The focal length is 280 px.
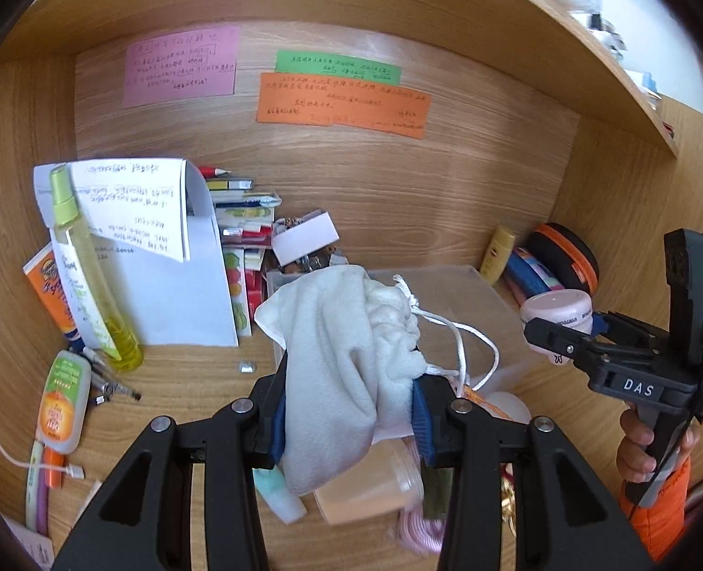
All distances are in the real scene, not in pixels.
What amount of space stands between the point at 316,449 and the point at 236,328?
0.251 m

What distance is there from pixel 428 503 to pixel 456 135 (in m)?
0.413

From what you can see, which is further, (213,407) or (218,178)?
(218,178)

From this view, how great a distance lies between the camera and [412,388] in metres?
0.094

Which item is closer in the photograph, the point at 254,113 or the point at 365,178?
the point at 254,113

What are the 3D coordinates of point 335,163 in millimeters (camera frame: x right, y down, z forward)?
(-20, -151, 328)

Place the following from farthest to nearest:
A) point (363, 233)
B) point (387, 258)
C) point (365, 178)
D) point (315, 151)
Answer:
point (387, 258)
point (363, 233)
point (365, 178)
point (315, 151)

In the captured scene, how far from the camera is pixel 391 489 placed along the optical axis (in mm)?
145

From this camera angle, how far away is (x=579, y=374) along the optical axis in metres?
0.306

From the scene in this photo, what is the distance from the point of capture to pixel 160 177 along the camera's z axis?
0.134m

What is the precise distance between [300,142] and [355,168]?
7.7 cm

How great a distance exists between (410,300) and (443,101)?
1.035 feet

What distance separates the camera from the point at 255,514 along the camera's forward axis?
0.045 metres

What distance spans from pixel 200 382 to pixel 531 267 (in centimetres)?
48.6

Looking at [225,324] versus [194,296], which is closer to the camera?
[194,296]

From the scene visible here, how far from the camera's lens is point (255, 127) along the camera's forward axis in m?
0.276

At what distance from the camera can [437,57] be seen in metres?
0.256

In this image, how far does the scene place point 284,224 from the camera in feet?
1.055

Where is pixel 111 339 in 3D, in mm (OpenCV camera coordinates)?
(-234, 54, 200)

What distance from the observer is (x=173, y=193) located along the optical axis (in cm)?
14.0

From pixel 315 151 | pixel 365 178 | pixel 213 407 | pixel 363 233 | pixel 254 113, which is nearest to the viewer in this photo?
pixel 213 407

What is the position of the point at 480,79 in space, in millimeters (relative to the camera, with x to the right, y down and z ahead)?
(175, -279, 281)

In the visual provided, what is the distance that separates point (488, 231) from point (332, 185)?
0.283m
